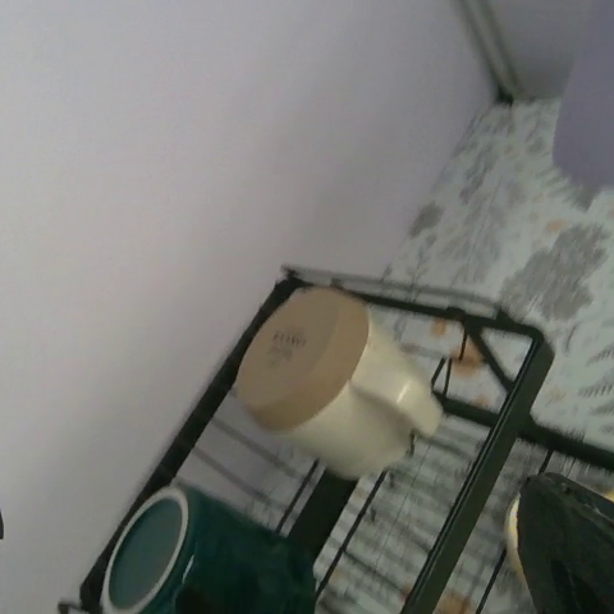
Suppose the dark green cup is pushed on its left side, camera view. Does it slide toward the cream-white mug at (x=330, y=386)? yes
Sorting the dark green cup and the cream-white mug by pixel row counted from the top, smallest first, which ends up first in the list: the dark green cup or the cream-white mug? the cream-white mug
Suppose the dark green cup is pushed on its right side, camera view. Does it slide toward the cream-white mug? no
